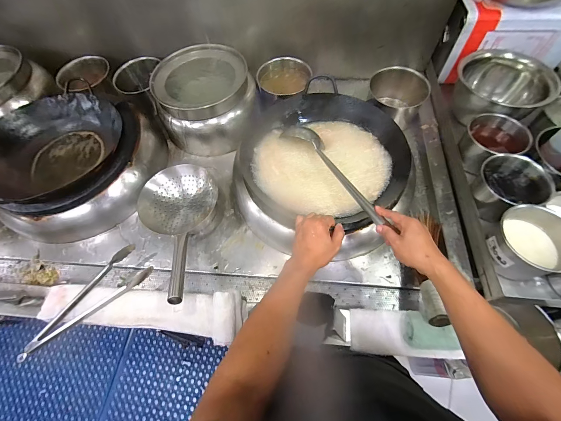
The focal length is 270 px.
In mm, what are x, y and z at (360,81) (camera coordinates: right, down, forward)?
(329, -533, 1118)

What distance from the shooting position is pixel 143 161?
89.5 cm

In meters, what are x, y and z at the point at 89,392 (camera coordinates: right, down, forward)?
(-0.965, 0.918, 1.371)

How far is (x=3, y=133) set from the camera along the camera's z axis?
897mm

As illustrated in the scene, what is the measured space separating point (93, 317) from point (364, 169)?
0.812 m

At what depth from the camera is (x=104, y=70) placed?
1.111m

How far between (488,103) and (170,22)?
45.66 inches

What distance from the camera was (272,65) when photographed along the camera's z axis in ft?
3.294

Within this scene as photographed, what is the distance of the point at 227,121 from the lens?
3.190 feet

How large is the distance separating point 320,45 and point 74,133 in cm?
97.4

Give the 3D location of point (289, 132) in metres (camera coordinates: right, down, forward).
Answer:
(0.026, -0.225, 0.783)

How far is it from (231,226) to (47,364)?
144.6 cm

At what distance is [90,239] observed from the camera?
2.864 feet

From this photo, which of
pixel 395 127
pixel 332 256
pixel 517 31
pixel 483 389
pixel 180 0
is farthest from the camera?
pixel 180 0

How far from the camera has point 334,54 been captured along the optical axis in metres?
1.091

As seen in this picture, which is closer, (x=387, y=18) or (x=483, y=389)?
(x=483, y=389)

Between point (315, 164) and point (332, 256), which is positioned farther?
point (315, 164)

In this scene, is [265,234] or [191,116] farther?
[191,116]

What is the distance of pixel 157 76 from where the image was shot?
0.928 meters

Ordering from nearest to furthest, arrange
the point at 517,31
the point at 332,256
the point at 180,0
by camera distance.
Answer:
the point at 332,256 → the point at 517,31 → the point at 180,0

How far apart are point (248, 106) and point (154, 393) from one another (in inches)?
55.88

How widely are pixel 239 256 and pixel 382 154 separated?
506 mm

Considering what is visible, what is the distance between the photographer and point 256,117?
3.312ft
